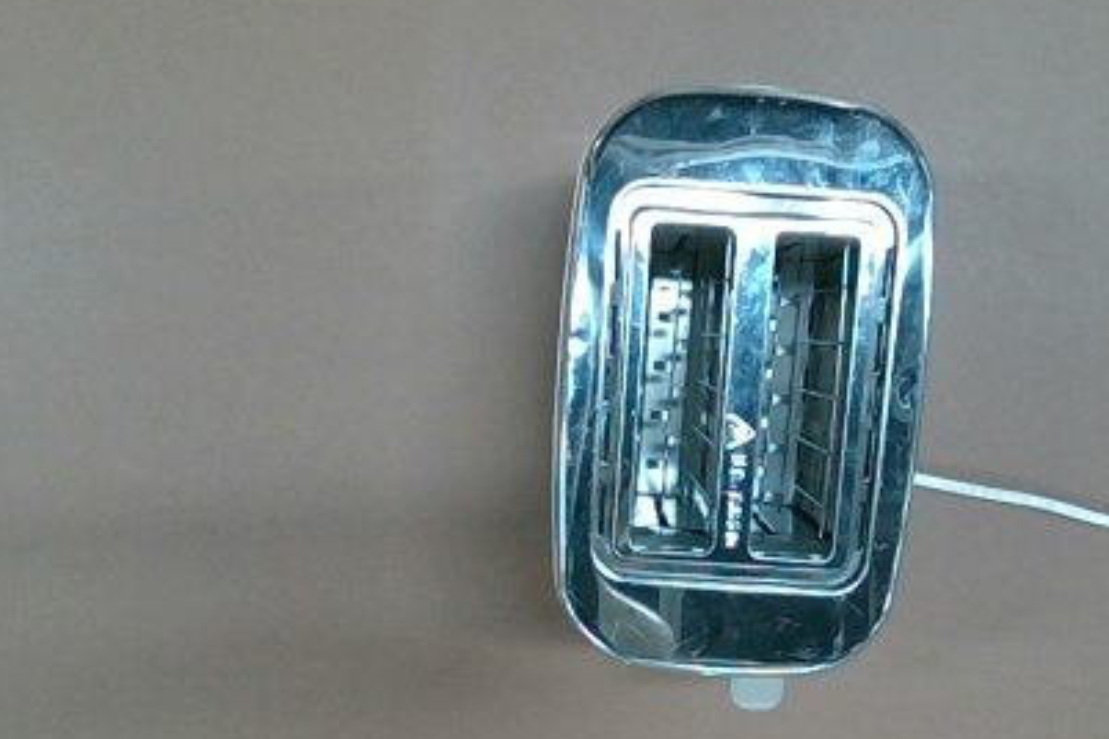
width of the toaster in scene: 155 mm
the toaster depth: 441 mm
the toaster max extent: 248 mm
